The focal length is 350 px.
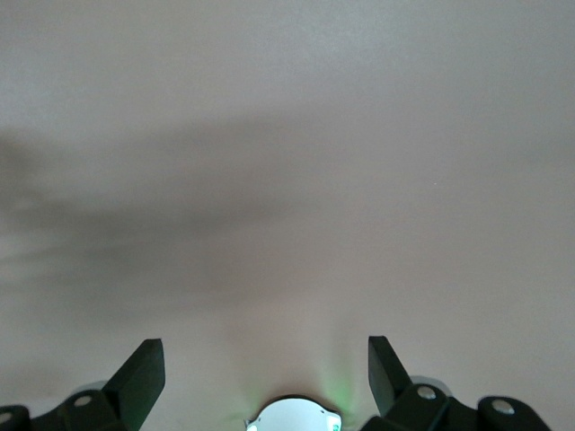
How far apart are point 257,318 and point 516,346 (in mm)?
477

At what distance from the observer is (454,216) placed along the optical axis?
531 millimetres

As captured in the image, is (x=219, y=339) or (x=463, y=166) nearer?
(x=463, y=166)

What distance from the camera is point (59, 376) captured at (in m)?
0.639

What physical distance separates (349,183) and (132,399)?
0.428 metres

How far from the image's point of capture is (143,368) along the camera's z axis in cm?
12.8

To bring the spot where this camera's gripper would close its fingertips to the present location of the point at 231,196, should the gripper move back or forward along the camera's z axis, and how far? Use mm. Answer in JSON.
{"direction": "forward", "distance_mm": 347}

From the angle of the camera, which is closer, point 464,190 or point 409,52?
point 409,52

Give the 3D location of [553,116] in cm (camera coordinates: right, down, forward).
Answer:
(36.5, -13.9, 47.6)

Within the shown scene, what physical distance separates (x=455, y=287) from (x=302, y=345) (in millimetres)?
281

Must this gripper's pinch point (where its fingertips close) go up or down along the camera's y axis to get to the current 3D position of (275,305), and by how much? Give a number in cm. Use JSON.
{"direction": "down", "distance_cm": 9.0}

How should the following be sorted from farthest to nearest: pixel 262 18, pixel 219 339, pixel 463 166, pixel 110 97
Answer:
1. pixel 219 339
2. pixel 463 166
3. pixel 110 97
4. pixel 262 18

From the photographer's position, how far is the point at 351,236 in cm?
54.0

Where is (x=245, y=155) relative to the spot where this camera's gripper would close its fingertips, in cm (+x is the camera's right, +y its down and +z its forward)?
(-5.1, -14.6, 32.5)

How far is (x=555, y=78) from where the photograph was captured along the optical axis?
457 millimetres

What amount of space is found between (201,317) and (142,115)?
33.8cm

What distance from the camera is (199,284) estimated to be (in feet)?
1.862

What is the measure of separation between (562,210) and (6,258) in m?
0.870

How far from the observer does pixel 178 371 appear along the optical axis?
640 millimetres

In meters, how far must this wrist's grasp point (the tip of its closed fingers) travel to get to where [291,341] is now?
0.482

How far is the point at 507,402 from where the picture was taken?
9.4 cm

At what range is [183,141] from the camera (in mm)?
479

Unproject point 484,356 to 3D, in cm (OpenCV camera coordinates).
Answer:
(36.3, 26.1, 64.1)

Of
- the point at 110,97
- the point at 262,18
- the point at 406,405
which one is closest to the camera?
the point at 406,405

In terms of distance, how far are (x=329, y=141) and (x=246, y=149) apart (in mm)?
115

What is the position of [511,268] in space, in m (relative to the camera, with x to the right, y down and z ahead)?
(0.366, 0.086, 0.569)

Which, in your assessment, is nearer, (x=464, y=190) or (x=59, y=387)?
(x=464, y=190)
